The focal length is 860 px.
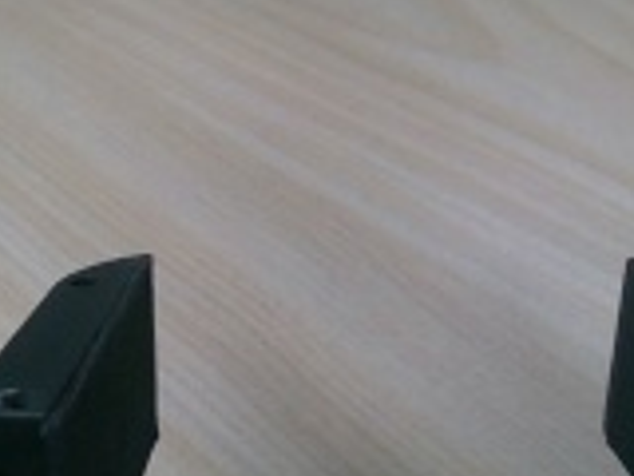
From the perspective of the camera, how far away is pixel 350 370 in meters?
0.153

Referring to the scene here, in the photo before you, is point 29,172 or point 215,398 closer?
point 215,398

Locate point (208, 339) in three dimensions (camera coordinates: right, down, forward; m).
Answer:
(-0.020, 0.019, 0.159)

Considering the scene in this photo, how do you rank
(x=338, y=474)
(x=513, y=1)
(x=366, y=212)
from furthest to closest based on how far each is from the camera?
1. (x=513, y=1)
2. (x=366, y=212)
3. (x=338, y=474)

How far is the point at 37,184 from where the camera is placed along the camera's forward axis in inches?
7.08

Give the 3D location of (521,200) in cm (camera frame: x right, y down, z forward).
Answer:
(3.9, -0.7, 16.8)

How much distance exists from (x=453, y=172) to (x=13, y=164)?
0.093m

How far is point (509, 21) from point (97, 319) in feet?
0.457

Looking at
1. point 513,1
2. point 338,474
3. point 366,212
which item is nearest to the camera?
point 338,474

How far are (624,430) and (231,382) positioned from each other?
0.252ft

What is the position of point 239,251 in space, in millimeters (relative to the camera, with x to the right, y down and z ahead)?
(-15, 3, 167)

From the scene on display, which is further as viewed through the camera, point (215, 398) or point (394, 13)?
point (394, 13)

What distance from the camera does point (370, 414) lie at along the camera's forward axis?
0.149 metres

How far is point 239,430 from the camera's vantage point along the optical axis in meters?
0.149

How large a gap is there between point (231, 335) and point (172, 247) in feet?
0.075

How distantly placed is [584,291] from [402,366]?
36 mm

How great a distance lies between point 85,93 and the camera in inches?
7.53

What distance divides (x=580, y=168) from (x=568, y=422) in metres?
0.052

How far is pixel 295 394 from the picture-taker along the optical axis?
152 millimetres

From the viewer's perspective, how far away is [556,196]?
16.8cm

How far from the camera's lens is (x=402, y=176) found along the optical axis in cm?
17.3

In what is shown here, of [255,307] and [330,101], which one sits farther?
[330,101]

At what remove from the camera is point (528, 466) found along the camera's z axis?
0.466ft
